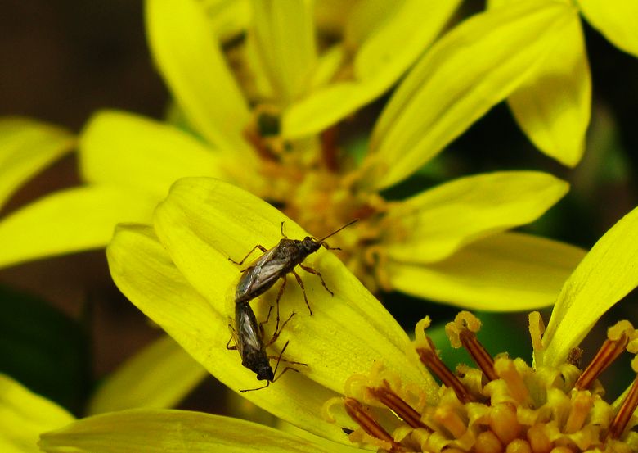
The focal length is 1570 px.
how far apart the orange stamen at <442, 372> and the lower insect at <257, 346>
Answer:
0.010 m
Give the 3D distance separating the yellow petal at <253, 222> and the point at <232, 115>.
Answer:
0.022 m
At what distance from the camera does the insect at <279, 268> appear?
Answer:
0.078 m
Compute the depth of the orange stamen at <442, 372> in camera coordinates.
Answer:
0.079 m
